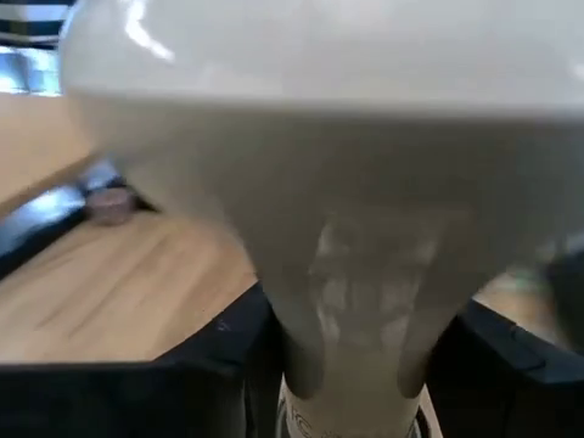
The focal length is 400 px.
Estimate depth: the spot at pixel [408, 299]. Measure in cm. 6.6 cm
Relative to the spot at pixel [259, 335], how far back does the spot at pixel [200, 264] sit? Measure in cm. 49.5 cm
Tell me if the spot at pixel [247, 342] is farther away than the spot at pixel [38, 184]. (Y/N) N
Guess how far the spot at pixel [516, 302] is from the lens. Measure in cm. 51.8 cm
I'd like the distance from the camera to the spot at pixel [198, 292]. Measure in cm. 51.2 cm
Please compute the straight-line distance between the spot at pixel [516, 302] and the spot at pixel [408, 299]. Measure in cm. 54.4 cm
Not the pixel distance, the real one: how far is the spot at pixel [38, 184] from the spot at pixel [198, 292]? Measure in cm. 32.0 cm
